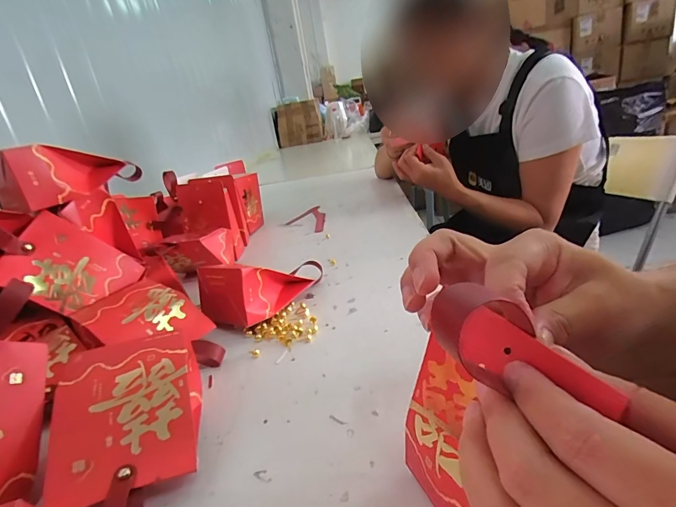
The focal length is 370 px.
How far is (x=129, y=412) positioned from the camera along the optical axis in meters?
0.244

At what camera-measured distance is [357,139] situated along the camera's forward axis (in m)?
2.822

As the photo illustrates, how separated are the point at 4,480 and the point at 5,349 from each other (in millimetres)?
78

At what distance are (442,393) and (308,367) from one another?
167 millimetres

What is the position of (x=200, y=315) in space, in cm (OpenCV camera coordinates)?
(-14.1, 6.3, 37.6)

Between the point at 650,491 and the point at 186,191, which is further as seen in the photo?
the point at 186,191

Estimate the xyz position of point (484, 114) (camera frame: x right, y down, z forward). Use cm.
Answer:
(31.6, -30.0, 82.2)

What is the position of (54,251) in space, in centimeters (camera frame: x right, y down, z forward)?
(-28.8, -0.2, 36.9)

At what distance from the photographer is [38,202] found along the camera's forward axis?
362 mm

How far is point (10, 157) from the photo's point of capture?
341 mm

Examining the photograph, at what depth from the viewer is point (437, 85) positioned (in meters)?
1.390

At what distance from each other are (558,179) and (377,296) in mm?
532

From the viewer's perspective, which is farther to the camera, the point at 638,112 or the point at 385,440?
the point at 638,112

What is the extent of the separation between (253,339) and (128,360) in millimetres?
131

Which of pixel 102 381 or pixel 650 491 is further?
pixel 102 381

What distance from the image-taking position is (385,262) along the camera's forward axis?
523 millimetres

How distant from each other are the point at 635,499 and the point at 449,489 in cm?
9.6

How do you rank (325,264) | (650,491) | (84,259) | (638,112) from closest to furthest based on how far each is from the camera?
(650,491) < (84,259) < (325,264) < (638,112)

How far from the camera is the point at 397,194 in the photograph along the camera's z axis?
0.878 m

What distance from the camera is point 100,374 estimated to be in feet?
0.852

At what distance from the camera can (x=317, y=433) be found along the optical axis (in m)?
0.258

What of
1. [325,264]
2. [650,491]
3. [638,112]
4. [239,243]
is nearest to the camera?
[650,491]

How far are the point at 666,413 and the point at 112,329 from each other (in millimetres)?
385
